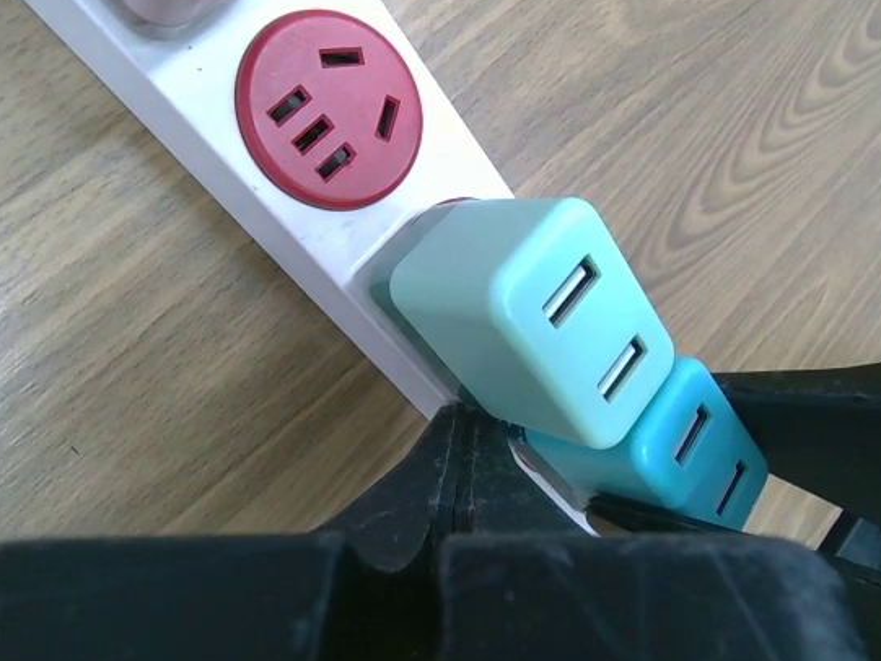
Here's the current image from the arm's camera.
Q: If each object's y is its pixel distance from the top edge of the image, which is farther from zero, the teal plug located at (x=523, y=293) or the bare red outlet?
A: The teal plug
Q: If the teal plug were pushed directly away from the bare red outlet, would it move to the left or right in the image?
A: Right
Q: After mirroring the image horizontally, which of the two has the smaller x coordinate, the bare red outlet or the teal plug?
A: The teal plug
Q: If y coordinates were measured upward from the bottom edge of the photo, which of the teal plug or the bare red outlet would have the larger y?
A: The bare red outlet
